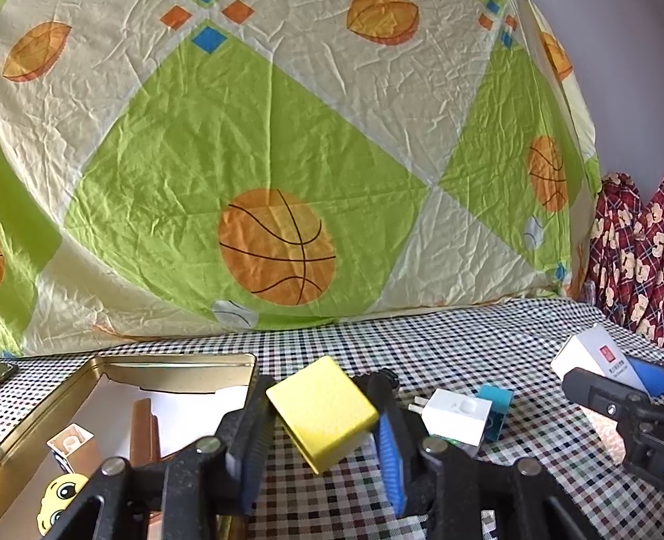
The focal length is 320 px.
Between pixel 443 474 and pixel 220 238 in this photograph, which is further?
pixel 220 238

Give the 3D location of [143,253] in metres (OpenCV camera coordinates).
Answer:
(-0.248, -0.027, 0.372)

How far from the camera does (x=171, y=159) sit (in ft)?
1.163

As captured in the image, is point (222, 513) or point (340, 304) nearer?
point (222, 513)

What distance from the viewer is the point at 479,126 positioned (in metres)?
0.472

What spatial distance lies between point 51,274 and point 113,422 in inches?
10.79

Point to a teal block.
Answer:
(496, 401)

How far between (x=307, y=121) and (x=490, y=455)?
16.74 inches

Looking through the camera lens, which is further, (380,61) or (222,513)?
(380,61)

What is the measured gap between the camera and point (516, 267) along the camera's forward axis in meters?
0.538

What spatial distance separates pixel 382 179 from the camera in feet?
1.445

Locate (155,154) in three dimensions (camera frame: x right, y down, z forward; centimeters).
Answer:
(-22.1, -15.3, 34.6)

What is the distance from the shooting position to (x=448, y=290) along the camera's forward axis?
51.0 centimetres

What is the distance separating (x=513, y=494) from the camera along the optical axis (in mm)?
53

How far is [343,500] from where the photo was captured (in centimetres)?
17.3

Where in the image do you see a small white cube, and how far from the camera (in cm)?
[71,443], 14.5 cm

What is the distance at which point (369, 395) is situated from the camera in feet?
0.331

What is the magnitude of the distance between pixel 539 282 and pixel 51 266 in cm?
86.2

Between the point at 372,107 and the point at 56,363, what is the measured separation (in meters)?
0.607
